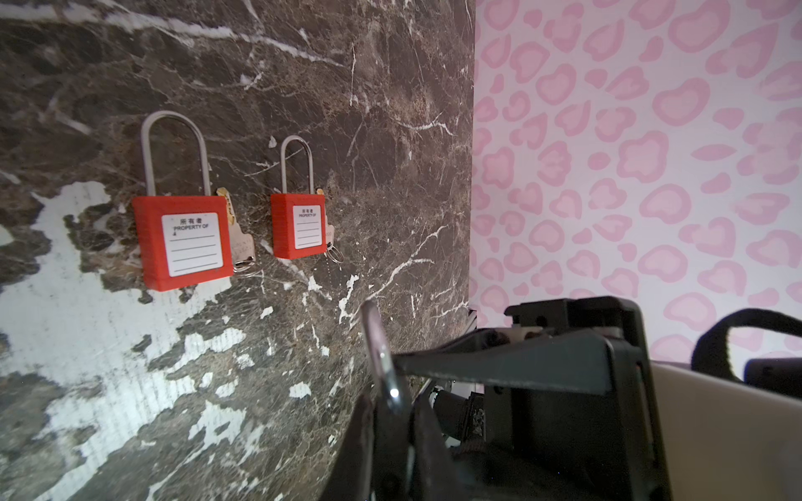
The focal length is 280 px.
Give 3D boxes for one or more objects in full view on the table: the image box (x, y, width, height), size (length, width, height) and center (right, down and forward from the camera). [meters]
red padlock: [271, 135, 55, 124], [0.083, 0.036, 0.021], [-0.083, -0.038, 0.215] m

